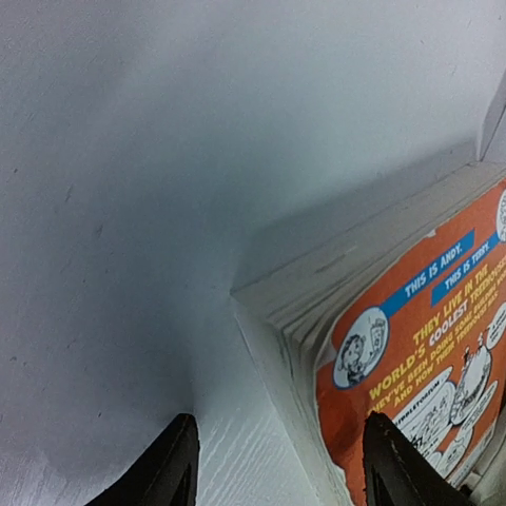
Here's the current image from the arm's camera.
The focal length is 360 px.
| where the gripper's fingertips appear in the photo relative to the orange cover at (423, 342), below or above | below |
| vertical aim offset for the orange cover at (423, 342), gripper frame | up 13 mm |
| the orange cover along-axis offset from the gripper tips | 22 mm |
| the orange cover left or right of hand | right |
